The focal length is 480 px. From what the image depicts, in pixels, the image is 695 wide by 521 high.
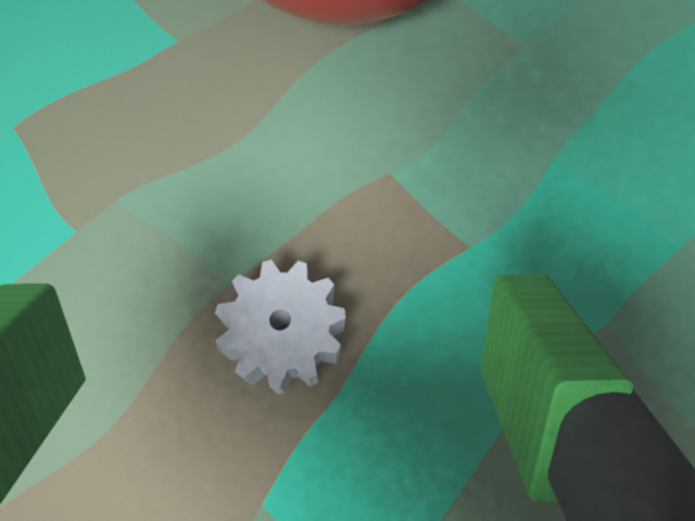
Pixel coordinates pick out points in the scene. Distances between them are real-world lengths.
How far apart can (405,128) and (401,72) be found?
0.03 metres

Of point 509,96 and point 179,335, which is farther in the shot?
point 509,96

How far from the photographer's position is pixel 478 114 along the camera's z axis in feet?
0.66

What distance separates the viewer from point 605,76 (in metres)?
0.21

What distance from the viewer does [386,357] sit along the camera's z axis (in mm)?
164

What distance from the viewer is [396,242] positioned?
0.589 feet

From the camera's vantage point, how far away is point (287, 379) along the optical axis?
15.0cm

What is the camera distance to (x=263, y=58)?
20.9cm

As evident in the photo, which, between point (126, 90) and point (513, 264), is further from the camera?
point (126, 90)

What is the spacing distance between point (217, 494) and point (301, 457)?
0.03 meters

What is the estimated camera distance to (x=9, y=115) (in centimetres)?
19.4

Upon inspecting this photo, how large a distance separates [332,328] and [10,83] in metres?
0.17

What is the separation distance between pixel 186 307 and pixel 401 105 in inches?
4.67

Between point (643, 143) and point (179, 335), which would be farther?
point (643, 143)

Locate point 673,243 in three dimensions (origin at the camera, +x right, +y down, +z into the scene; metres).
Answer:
(0.125, -0.006, 0.184)

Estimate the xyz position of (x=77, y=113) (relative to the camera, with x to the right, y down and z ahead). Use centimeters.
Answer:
(-11.0, -6.0, 19.5)

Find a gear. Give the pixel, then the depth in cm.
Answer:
(276, 310), 15.0 cm

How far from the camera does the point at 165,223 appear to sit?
0.18m
